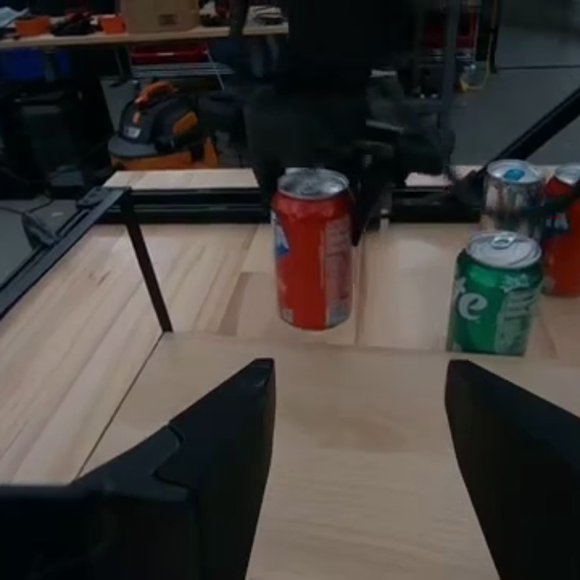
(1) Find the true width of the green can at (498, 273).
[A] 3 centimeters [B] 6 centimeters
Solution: B
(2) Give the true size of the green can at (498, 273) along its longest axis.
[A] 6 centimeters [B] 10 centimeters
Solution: B
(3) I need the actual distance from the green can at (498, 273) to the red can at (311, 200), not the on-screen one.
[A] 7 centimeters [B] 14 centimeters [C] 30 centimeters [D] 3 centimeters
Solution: B
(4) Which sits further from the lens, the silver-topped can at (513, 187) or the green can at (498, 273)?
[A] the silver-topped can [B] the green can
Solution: A
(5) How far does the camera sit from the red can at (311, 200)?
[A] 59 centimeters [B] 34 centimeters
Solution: B
